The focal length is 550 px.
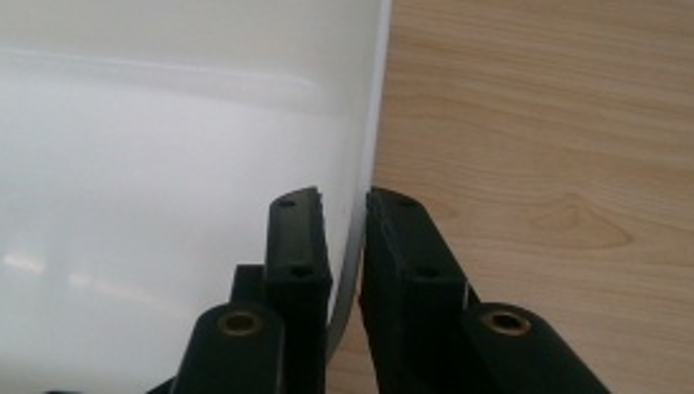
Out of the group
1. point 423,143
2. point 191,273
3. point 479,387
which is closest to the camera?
point 479,387

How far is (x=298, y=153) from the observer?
23.4 centimetres

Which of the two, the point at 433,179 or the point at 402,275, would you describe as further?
the point at 433,179

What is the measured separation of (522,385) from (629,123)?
0.233 metres

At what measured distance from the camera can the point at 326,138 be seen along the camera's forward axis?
0.239 metres

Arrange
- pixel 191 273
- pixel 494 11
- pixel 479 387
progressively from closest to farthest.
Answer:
pixel 479 387 < pixel 191 273 < pixel 494 11

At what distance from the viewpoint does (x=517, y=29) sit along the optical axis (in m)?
0.299

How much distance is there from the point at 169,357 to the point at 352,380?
0.205ft

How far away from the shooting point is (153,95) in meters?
0.249

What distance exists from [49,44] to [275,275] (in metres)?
0.238

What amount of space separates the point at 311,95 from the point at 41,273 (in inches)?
5.33

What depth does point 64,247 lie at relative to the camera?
0.664 ft

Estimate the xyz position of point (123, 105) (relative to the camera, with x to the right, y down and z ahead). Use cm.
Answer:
(-10.3, -4.2, 24.5)

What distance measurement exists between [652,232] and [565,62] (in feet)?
0.326

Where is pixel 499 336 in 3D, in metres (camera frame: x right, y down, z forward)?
(0.019, 0.018, 0.072)

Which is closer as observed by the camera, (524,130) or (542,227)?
(542,227)

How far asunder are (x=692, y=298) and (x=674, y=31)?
159mm

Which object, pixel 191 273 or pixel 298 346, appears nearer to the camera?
pixel 298 346

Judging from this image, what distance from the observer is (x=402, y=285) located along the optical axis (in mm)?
77

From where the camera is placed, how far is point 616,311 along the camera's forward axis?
0.207 metres

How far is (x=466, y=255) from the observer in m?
0.216

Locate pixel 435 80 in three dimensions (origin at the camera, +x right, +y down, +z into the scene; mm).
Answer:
(42, -56, 272)

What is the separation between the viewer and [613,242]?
0.224m
